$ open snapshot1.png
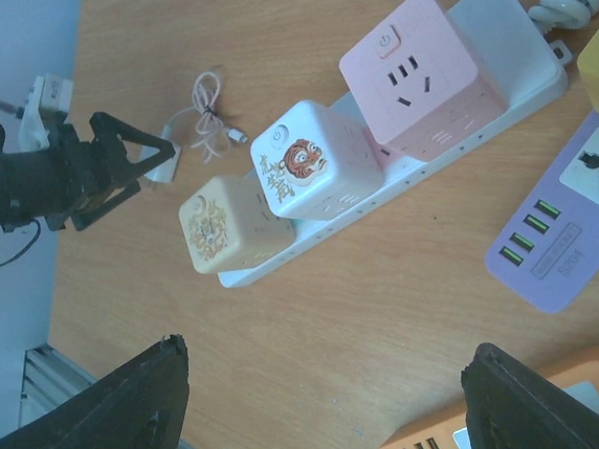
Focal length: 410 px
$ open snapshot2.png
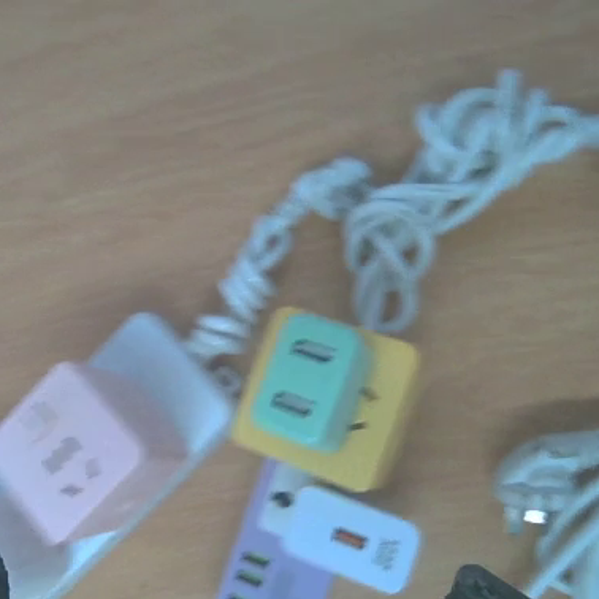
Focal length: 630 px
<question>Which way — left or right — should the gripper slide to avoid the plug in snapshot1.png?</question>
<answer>left</answer>
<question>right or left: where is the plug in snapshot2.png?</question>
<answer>left</answer>
